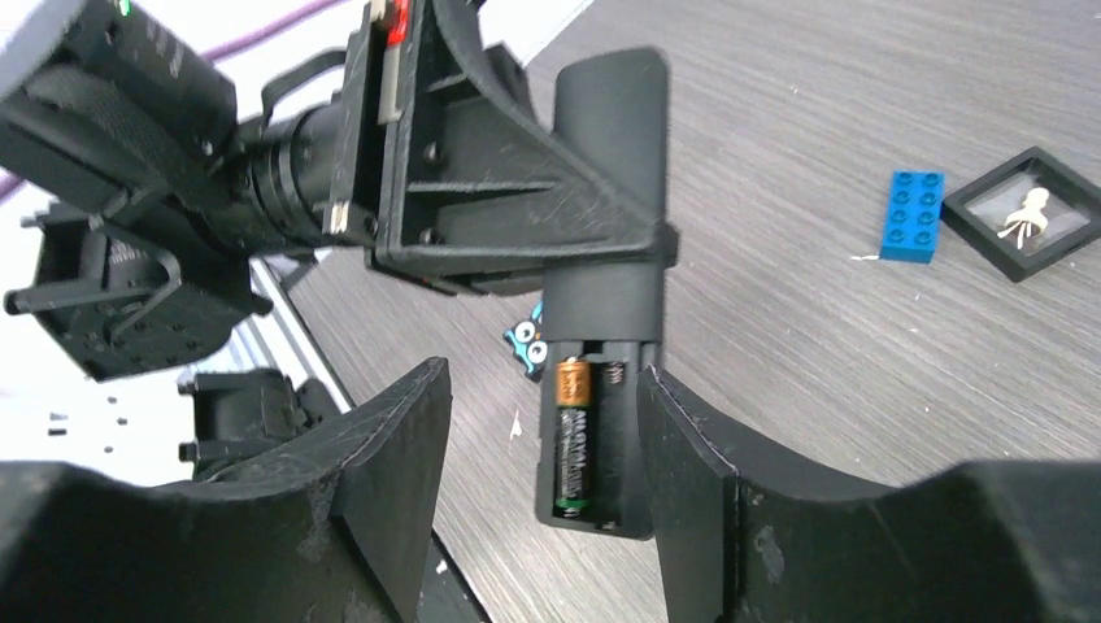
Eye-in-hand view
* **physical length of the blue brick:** 0.067 m
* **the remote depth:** 0.173 m
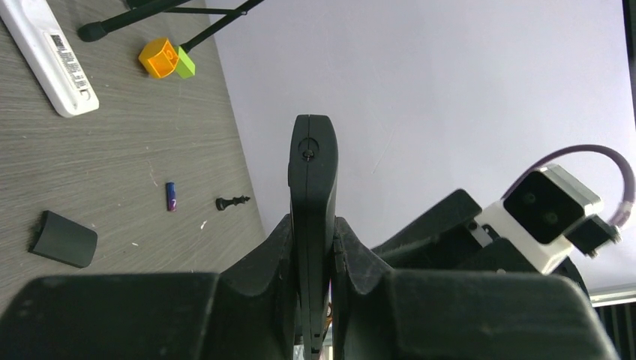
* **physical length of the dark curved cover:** 0.054 m
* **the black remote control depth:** 0.090 m
